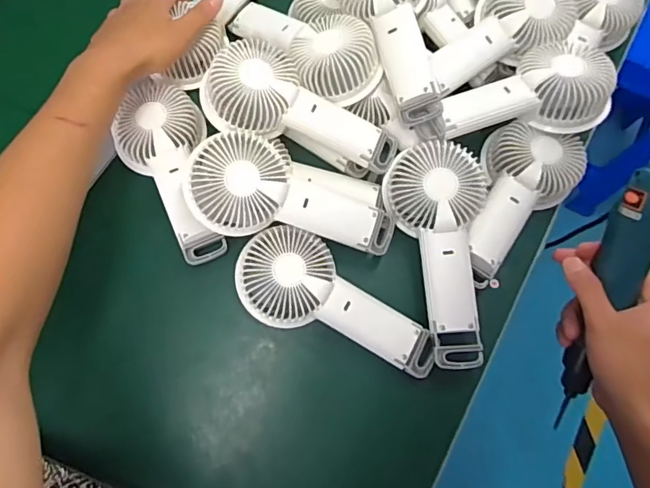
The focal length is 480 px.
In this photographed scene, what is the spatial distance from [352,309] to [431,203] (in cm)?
11.1

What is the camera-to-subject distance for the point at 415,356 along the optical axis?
0.421 m

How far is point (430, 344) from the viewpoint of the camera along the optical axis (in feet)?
1.392

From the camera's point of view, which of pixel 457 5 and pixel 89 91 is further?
pixel 457 5

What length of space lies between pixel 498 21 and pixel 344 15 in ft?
0.475

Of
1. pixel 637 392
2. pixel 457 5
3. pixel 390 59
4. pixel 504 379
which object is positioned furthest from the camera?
pixel 504 379

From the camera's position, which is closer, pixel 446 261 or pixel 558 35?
pixel 446 261

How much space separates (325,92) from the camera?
429 mm

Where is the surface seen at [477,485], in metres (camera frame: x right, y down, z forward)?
(0.296, 0.470, 1.034)

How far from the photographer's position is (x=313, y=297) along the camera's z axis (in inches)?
15.99

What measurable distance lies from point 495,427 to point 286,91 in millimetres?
883

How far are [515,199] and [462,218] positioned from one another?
67 mm

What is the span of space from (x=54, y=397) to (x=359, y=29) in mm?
406

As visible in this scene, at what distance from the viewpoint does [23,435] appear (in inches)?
9.84

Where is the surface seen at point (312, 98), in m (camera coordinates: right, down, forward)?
(-0.012, -0.128, 0.415)

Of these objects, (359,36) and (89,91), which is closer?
(89,91)

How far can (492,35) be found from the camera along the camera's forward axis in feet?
1.473

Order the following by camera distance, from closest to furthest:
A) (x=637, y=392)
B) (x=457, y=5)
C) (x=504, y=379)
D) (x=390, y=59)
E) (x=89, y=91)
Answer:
(x=89, y=91) → (x=637, y=392) → (x=390, y=59) → (x=457, y=5) → (x=504, y=379)

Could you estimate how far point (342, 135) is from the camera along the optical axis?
0.420m

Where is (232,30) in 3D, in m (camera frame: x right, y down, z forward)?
(-0.097, -0.224, 0.481)

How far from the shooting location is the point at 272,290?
40.4 centimetres

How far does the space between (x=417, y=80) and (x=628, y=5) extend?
257 mm

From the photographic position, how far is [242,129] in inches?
16.04
